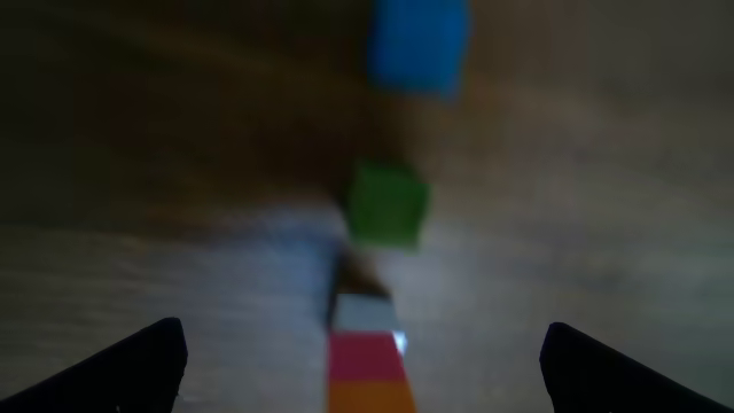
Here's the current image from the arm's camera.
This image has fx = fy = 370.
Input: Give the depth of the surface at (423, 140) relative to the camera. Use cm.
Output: 15.1 cm from the camera.
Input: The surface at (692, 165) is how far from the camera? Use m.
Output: I'd estimate 0.169 m.
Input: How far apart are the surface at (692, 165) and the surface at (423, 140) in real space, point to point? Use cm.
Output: Best guess: 12.9 cm.
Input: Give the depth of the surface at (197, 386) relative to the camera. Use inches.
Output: 6.7 in from the camera.
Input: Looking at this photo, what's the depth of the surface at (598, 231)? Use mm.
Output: That's 172 mm.
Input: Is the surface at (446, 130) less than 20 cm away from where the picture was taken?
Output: yes
